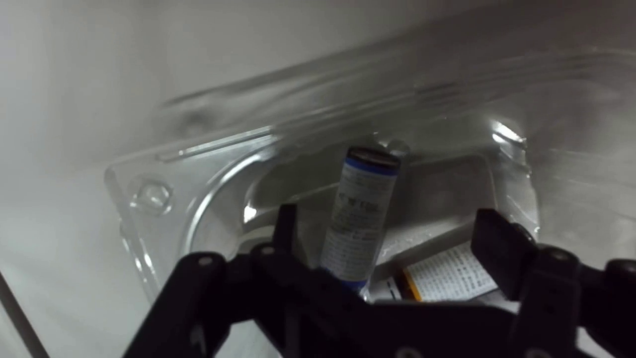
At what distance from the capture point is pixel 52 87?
0.527ft

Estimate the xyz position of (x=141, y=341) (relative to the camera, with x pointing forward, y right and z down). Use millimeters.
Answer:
(80, -39, 35)

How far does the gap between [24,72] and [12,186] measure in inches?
2.07

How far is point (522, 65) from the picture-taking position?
167 millimetres

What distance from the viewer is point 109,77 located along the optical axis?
0.161 meters

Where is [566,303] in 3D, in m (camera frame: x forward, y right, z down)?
(0.088, 0.060, 0.030)

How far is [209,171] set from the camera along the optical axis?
0.172m

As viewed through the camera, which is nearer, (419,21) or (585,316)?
(585,316)

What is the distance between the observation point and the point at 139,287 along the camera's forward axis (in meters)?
0.184

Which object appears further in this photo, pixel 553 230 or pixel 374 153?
pixel 553 230

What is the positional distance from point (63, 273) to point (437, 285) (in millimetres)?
181

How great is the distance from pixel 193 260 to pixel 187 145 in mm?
76

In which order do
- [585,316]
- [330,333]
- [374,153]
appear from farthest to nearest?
[374,153]
[585,316]
[330,333]

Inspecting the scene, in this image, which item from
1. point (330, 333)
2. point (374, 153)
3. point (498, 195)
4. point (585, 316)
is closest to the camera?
point (330, 333)

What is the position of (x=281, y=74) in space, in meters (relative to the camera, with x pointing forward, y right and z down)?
(0.164, -0.017, -0.048)

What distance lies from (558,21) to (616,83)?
4.2 centimetres

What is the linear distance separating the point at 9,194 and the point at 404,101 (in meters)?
0.189

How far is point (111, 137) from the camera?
167 mm

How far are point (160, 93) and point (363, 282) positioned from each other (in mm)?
125

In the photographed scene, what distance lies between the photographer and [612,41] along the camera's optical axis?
0.166 m

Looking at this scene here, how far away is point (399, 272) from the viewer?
18.5 cm

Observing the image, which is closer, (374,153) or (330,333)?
(330,333)

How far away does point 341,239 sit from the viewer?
0.532 ft
